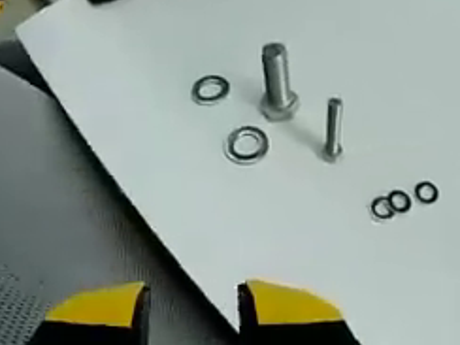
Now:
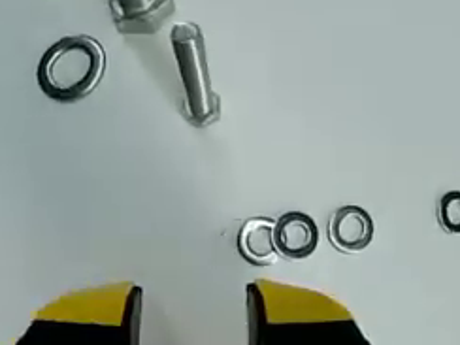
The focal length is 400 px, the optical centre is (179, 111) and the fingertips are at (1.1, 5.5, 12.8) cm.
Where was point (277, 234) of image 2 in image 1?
[390, 203]
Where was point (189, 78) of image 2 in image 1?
[331, 131]
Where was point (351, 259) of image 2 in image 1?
[428, 210]
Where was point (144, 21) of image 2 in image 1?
[286, 112]
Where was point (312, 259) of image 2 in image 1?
[409, 212]
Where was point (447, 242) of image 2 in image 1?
out of view
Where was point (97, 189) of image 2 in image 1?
[285, 205]
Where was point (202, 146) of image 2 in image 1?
[338, 170]
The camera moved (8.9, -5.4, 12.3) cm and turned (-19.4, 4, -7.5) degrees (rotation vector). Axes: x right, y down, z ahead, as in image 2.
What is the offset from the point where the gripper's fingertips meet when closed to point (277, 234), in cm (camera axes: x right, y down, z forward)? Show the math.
Same point in image 1: (390, 203)
Lens distortion: too large to triangulate
Depth ≈ 15.0 cm
Right of the camera ≈ 3.9 cm
Down from the camera ≈ 4.9 cm
Offset = (right, down, depth) - fingertips = (3.9, 4.9, 15.0) - (1.1, 5.5, 12.8) = (2.8, -0.6, 2.2) cm
If I closed now, would that point be between the fingertips? no
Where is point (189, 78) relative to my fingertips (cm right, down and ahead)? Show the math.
Same point in image 1: (331, 131)
Lens distortion: too large to triangulate
Depth ≈ 14.0 cm
Right of the camera = (x - centre x) · depth / focal length = (189 - 179) · 14.0 / 400 = 0.3 cm
Down from the camera = (y - centre y) · depth / focal length = (78 - 111) · 14.0 / 400 = -1.2 cm
Offset = (right, down, depth) - fingertips = (0.3, -1.2, 14.0) - (1.1, 5.5, 12.8) = (-0.8, -6.7, 1.2) cm
If I closed now, would that point be between the fingertips? no
